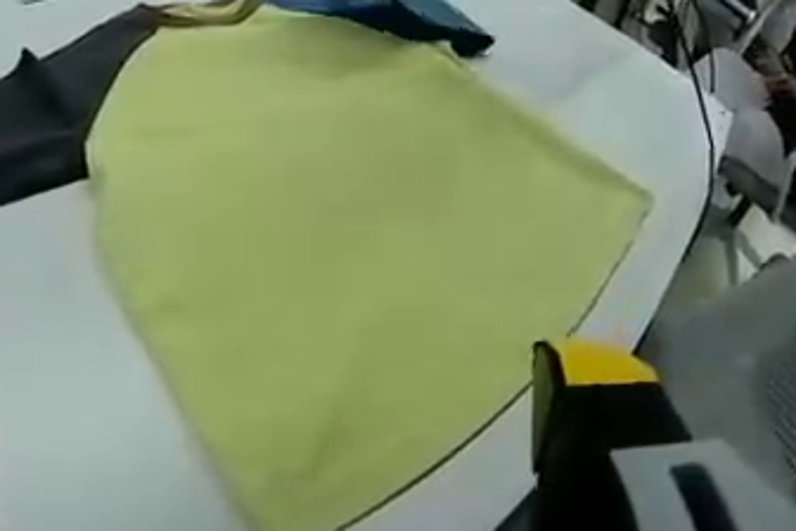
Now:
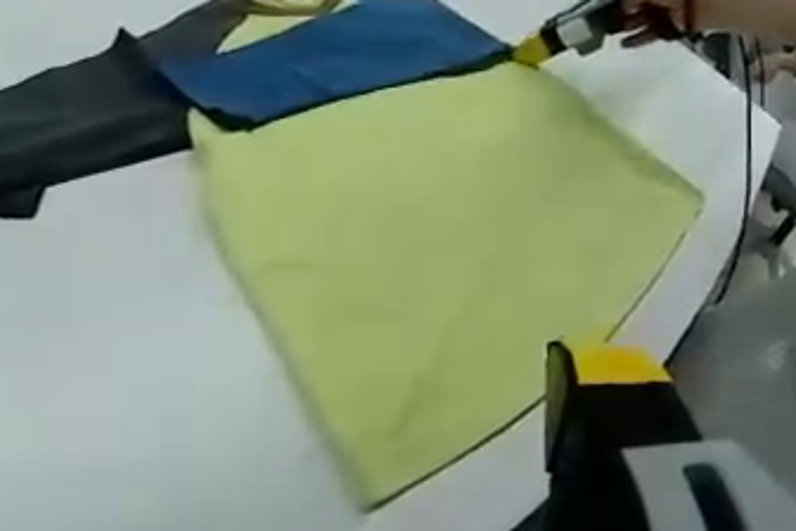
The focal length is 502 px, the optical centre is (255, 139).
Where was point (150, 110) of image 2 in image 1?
[49, 136]
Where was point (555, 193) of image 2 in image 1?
[484, 205]
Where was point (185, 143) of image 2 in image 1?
[82, 172]
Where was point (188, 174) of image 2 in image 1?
[83, 205]
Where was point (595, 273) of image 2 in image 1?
[530, 292]
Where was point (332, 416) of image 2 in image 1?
[233, 464]
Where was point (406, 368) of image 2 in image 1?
[313, 410]
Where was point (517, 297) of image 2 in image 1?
[440, 325]
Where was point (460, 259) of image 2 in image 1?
[375, 286]
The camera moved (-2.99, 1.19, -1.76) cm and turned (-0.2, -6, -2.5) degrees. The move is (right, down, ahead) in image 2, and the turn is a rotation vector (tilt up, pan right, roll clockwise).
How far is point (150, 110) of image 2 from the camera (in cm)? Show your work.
Same point in image 1: (49, 136)
Lens distortion: too large to triangulate
Depth ≈ 33.7 cm
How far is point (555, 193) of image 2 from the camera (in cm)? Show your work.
Same point in image 1: (484, 205)
Lens distortion: too large to triangulate
Depth ≈ 29.9 cm
